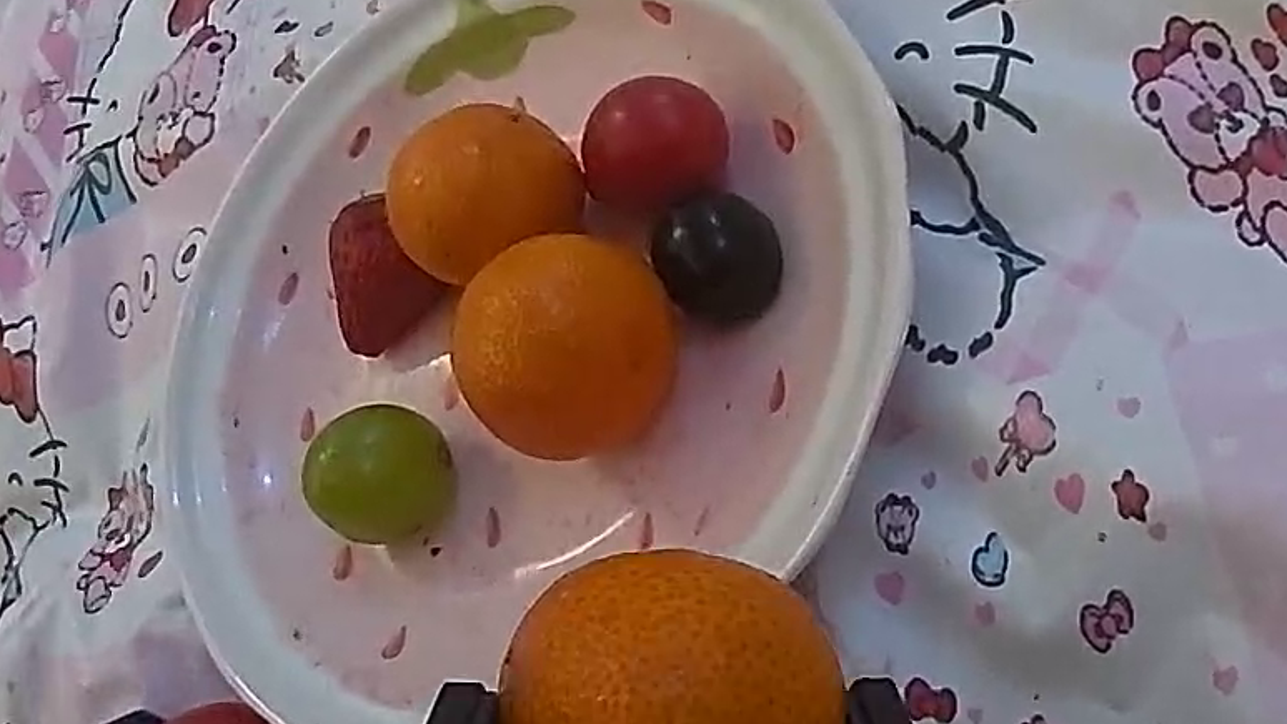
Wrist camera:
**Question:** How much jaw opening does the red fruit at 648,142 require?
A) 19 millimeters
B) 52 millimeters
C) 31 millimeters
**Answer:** C

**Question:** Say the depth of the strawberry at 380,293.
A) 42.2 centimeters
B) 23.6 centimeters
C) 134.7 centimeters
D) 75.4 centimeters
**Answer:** B

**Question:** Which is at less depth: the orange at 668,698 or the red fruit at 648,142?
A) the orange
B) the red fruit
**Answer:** A

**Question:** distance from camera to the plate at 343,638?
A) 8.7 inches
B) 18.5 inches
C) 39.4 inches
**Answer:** A

